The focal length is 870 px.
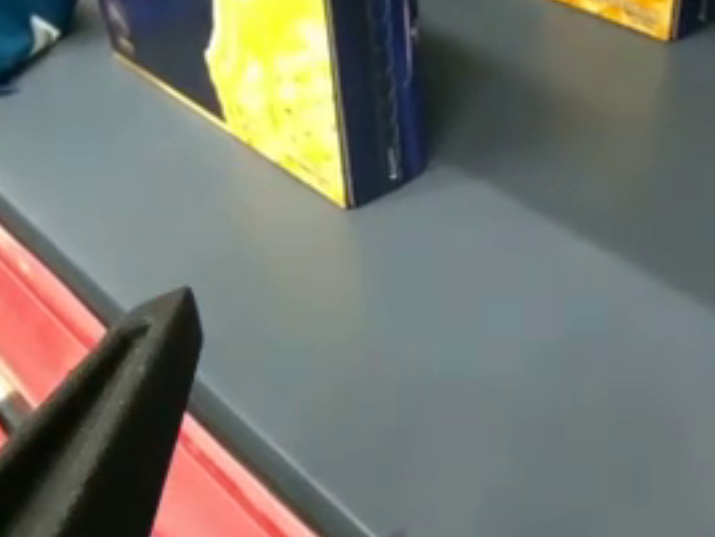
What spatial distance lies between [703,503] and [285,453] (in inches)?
4.55

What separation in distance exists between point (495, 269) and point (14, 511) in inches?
8.84

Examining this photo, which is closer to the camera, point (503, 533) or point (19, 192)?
point (503, 533)

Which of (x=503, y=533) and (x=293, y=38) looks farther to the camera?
(x=293, y=38)

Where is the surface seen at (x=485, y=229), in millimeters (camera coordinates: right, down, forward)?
(46, -14, 313)

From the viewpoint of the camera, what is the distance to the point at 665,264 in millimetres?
290

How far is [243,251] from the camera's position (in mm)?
316

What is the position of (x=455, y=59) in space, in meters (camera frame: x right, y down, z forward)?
(0.046, -0.095, 0.407)

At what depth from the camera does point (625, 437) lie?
0.238 m

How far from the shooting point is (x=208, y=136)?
0.371m

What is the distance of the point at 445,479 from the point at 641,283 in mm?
102

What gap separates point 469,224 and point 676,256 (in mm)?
75

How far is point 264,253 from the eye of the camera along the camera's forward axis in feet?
1.030

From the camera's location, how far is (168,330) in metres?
0.117

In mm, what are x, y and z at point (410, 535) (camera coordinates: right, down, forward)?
(14, 70, 222)

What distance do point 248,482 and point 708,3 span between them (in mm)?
312

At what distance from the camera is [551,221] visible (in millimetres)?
314

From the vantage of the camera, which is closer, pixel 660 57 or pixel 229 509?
pixel 229 509

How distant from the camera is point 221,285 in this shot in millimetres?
304

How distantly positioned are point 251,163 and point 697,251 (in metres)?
0.174

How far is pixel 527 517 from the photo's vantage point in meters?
0.223
